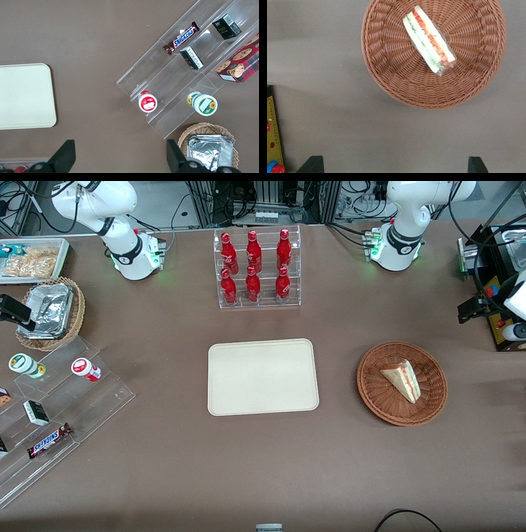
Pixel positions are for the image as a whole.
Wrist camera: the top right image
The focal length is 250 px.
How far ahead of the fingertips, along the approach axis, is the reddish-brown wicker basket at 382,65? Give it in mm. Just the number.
385

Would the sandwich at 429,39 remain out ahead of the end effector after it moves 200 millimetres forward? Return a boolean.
true

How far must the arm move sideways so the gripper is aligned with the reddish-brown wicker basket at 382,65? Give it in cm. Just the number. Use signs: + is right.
-6.0

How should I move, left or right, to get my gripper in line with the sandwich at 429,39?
right

